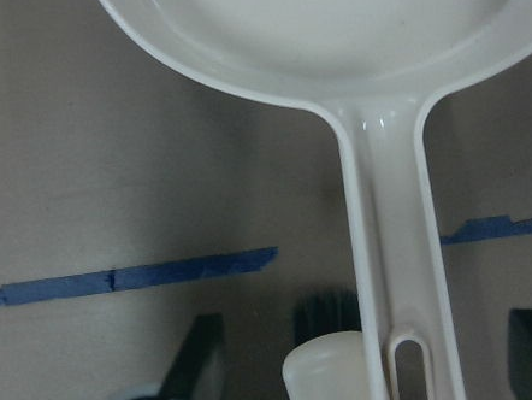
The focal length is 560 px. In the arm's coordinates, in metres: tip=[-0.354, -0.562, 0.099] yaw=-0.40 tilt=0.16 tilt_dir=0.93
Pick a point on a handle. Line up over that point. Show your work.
Handle: at (394, 231)
Spot straight below the gripper: (354, 303)
Error right in the image ≈ 0.015 m
Error up in the image ≈ 0.024 m
Image right, in the arm's axes = (cos(yaw), sin(yaw)) = (cos(-0.40), sin(-0.40)) = (0.921, -0.389)
Image up, in the arm's axes = (-sin(yaw), cos(yaw)) = (0.389, 0.921)
Move = error right × image right + error up × image up = 0.015 × (0.921, -0.389) + 0.024 × (0.389, 0.921) = (0.023, 0.016) m
New position = tip + move = (-0.354, -0.562) + (0.023, 0.016) = (-0.331, -0.546) m
Length of the move = √(0.023² + 0.016²) = 0.028 m
Lined up before moving (within 0.02 m)? 0.028 ≥ 0.02, so no
